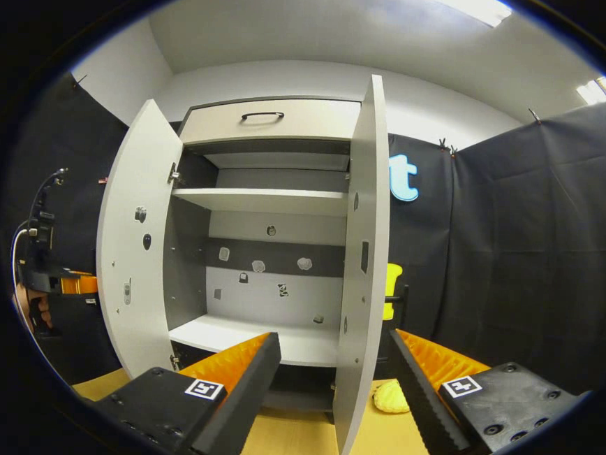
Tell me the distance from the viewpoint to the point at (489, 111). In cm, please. Around 132.7cm.
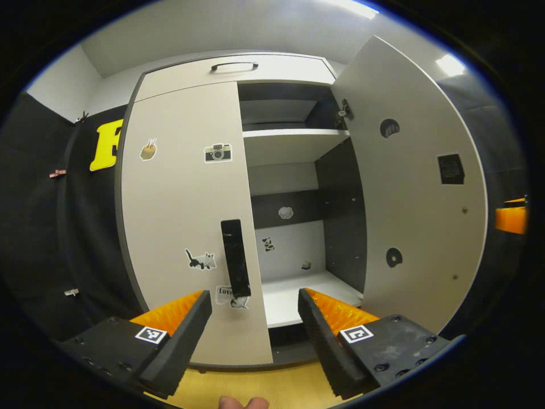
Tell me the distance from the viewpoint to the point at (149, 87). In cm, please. Around 27.8cm.
